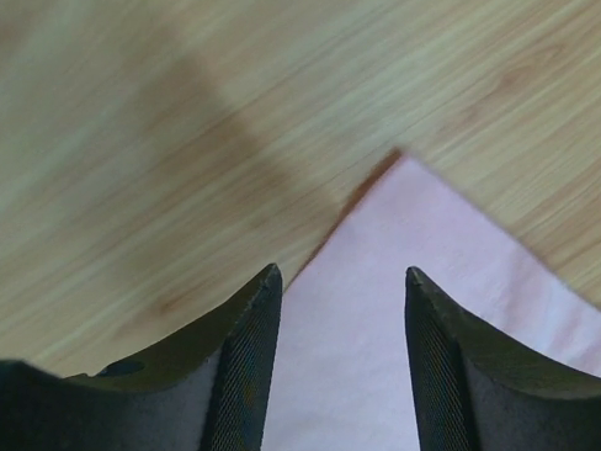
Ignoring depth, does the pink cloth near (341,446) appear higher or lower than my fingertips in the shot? lower
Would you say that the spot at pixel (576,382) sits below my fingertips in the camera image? yes
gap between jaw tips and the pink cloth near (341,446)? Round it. 10 cm
